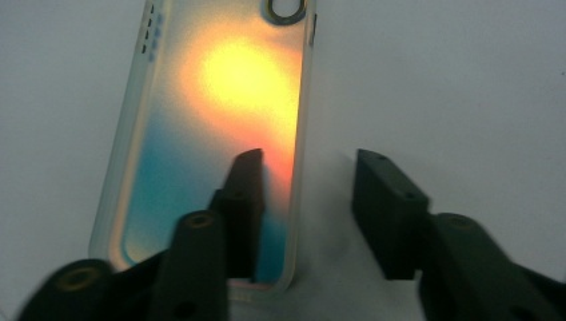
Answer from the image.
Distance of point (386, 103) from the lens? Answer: 114mm.
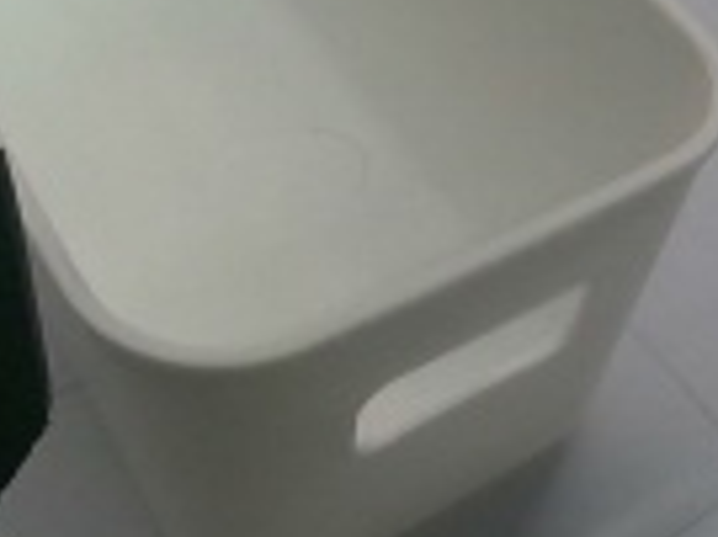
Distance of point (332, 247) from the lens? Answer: 260mm.
